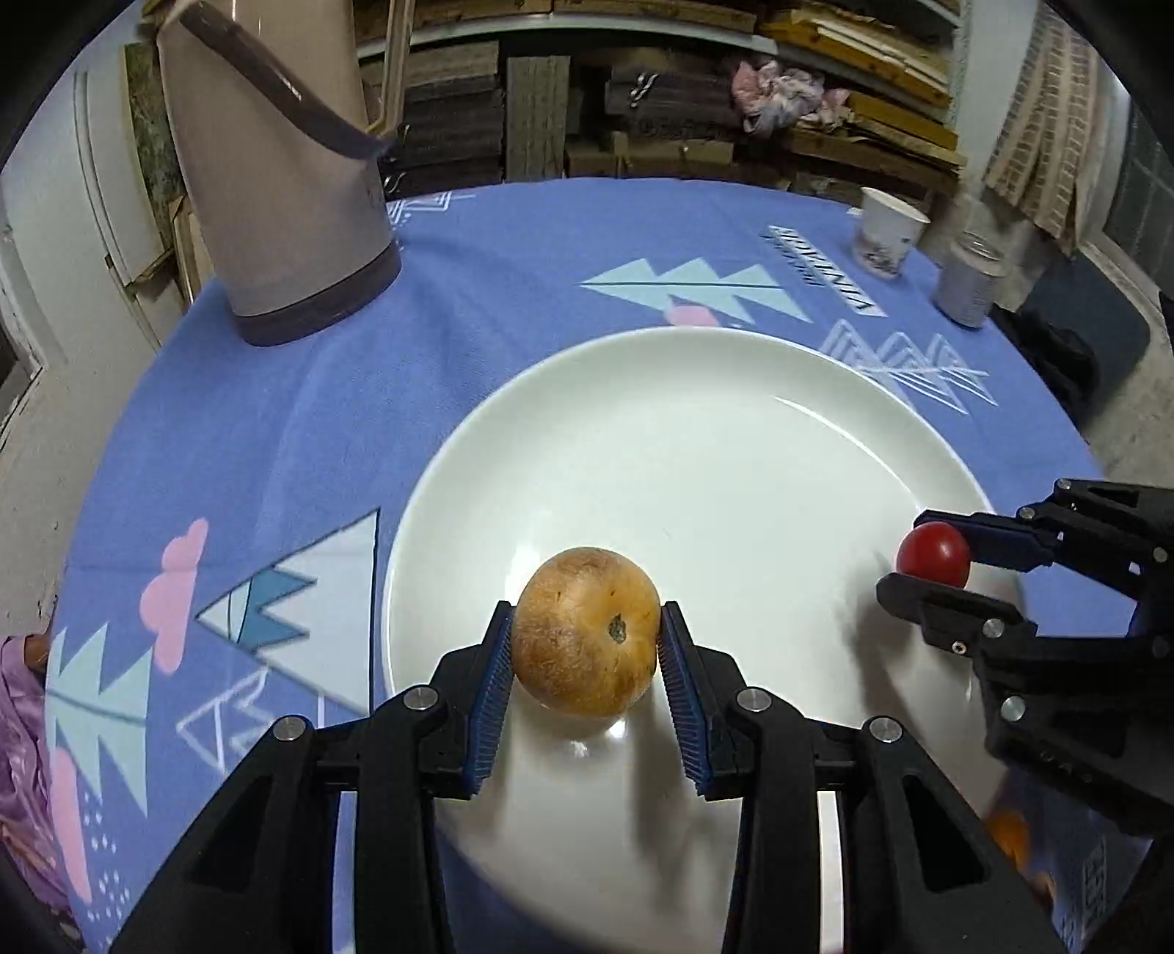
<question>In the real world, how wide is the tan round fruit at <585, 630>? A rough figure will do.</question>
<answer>0.04 m</answer>
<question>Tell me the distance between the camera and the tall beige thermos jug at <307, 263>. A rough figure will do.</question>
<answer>0.24 m</answer>
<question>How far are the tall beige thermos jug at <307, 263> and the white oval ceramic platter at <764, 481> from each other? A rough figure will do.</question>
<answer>0.32 m</answer>
